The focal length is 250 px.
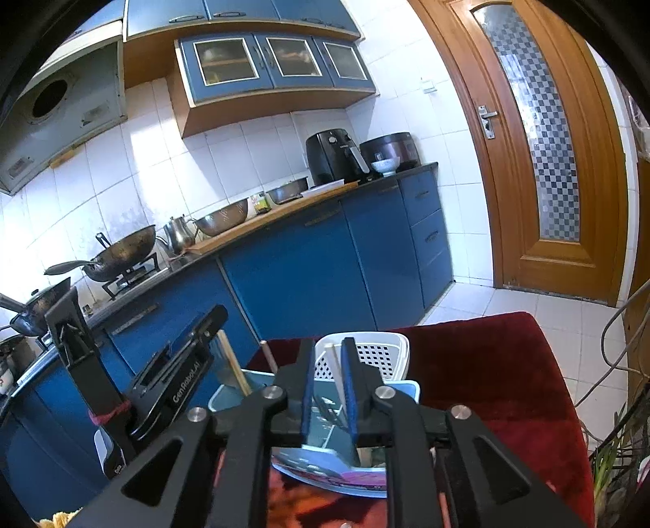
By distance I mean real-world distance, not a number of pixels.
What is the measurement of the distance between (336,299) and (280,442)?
84.7cm

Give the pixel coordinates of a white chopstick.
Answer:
(338, 382)

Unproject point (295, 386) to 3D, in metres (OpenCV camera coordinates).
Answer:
(-0.011, 0.038, 0.084)

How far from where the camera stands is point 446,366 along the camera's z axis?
0.327 metres

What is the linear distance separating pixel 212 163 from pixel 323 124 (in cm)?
77.0

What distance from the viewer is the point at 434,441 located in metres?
0.061

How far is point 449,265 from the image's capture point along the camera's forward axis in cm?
147.7

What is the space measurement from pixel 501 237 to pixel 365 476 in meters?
1.430

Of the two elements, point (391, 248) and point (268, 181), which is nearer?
point (391, 248)

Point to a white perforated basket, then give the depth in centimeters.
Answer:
[378,353], 33.2 centimeters

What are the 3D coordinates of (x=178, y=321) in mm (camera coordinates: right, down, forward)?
(-394, 103, 578)

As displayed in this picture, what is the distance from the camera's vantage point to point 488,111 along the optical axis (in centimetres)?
82.1

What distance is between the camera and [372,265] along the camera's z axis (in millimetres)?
1006

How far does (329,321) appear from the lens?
90.1 cm

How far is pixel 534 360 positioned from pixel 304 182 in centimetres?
106.4

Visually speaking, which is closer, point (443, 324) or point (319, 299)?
point (443, 324)

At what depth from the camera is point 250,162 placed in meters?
1.133

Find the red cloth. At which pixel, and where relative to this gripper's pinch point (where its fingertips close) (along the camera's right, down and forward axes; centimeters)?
(508, 374), offset (25.3, 9.1, 13.2)

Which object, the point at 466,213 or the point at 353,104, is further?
the point at 353,104

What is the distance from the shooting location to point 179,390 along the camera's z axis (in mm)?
126
